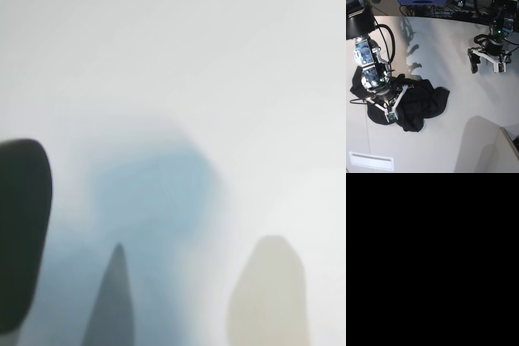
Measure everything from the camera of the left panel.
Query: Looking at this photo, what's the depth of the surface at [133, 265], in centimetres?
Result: 16.2 centimetres
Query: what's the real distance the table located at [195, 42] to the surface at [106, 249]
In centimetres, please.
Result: 9.0 centimetres
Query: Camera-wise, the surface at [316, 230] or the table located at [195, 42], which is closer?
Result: the surface at [316, 230]
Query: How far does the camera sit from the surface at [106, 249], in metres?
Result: 0.164 metres
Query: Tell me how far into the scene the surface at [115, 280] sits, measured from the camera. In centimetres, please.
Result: 16.1 centimetres
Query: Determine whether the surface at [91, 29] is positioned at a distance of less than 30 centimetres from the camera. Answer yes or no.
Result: yes
